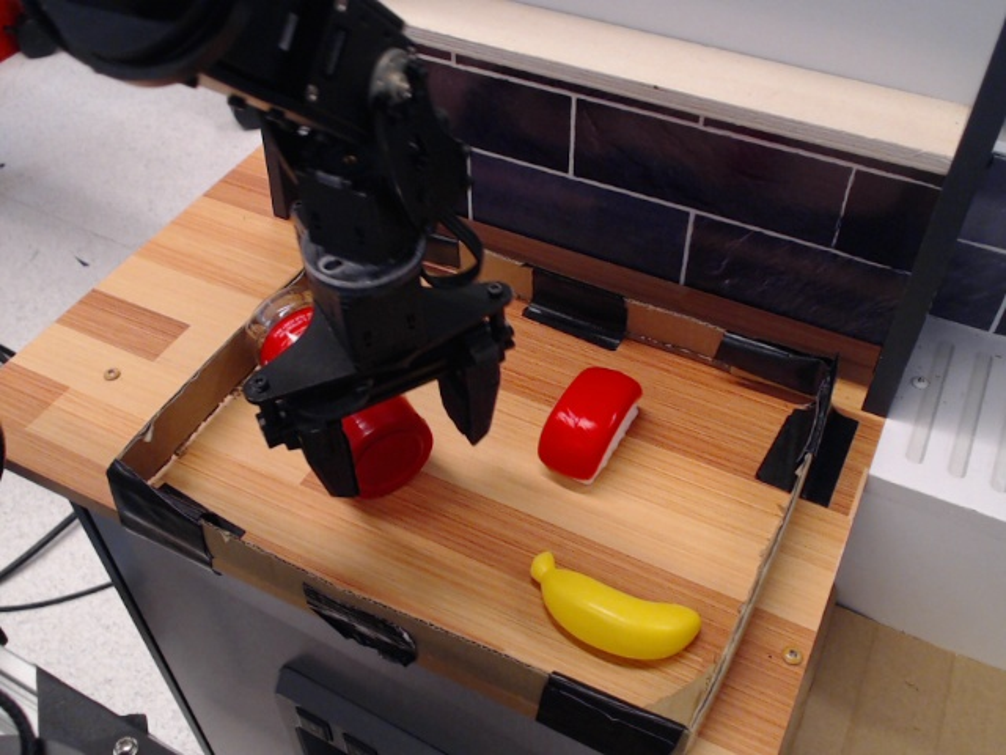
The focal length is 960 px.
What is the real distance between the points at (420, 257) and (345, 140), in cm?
4.3
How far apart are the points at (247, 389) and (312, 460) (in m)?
0.037
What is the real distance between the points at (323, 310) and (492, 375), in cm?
6.9
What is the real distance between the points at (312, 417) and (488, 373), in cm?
7.0
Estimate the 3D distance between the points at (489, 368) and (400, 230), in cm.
8.2
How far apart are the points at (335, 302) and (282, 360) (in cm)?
3.4
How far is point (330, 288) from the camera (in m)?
0.319
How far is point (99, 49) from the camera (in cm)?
18.8
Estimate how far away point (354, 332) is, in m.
0.321
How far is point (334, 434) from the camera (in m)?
0.344
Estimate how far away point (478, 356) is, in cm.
35.8
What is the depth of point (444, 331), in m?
0.345
